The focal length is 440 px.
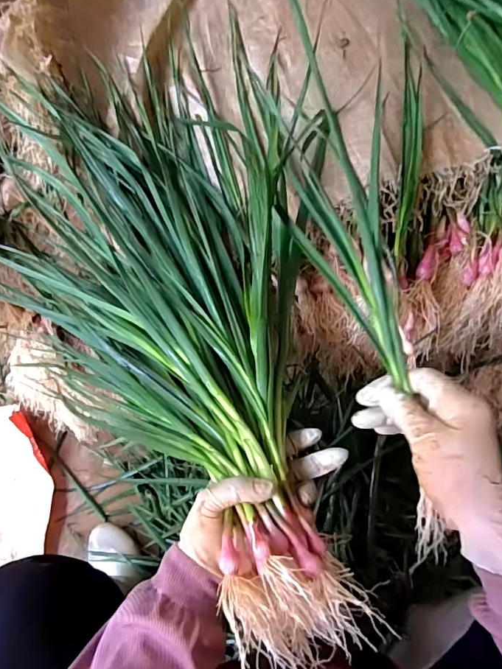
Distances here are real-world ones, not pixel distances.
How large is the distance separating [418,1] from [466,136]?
0.656ft

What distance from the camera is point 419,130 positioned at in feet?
1.603

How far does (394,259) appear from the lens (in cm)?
45.7

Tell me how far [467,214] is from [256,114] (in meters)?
0.249

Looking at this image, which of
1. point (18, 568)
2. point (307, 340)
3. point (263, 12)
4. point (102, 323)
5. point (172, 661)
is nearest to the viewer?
point (172, 661)

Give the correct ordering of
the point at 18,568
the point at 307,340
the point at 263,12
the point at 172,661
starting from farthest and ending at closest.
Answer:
the point at 263,12
the point at 307,340
the point at 18,568
the point at 172,661

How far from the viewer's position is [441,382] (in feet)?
1.086

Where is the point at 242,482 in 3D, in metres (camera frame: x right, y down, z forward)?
(-0.007, 0.116, 0.333)

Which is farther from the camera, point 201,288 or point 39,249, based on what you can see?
point 39,249

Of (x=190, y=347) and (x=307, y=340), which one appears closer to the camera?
(x=190, y=347)

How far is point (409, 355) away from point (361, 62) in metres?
0.319

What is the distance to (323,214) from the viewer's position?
0.388m

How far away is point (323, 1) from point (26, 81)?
33.7cm

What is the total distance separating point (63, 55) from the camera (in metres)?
0.493

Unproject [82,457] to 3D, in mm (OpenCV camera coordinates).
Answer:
(-336, 247, 837)

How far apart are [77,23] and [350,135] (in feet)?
1.056

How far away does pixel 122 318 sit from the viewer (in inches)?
17.37

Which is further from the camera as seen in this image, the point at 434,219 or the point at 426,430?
the point at 434,219

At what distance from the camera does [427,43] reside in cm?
53.6

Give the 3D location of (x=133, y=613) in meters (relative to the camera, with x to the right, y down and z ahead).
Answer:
(-0.094, 0.222, 0.322)

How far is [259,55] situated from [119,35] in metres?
0.166

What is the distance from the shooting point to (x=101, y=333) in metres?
0.451

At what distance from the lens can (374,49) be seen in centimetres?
51.9
